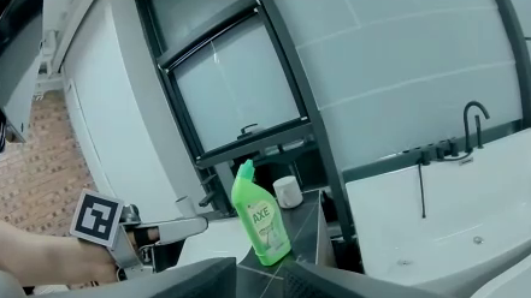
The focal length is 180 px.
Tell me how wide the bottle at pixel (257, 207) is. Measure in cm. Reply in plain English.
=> It measures about 8.2 cm.
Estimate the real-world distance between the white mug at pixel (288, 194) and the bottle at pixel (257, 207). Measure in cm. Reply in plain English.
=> About 25.0 cm, straight-line.
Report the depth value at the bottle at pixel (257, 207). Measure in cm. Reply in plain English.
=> Its depth is about 36.3 cm.
